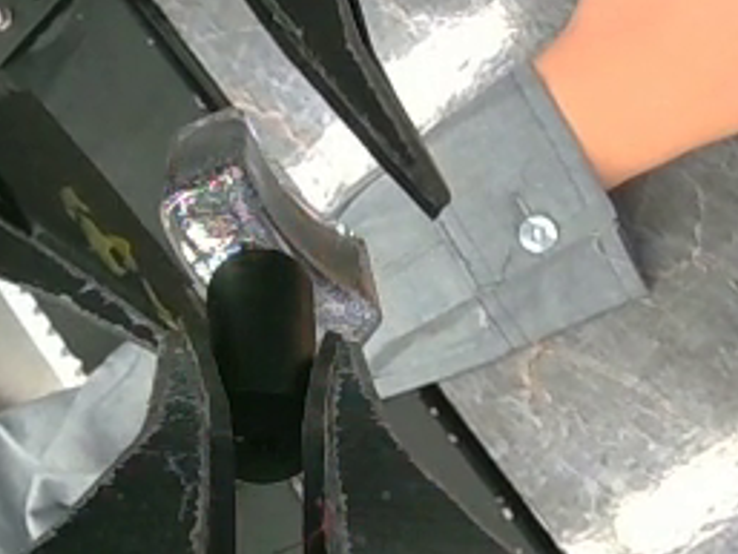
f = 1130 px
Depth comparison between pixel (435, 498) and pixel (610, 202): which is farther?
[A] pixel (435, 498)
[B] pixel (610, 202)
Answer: [B]
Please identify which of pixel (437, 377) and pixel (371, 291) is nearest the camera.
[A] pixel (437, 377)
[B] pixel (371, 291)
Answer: [B]
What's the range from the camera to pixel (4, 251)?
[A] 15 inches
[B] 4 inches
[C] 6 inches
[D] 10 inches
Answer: [C]
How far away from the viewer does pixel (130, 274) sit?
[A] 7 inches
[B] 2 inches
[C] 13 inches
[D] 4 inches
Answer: [A]
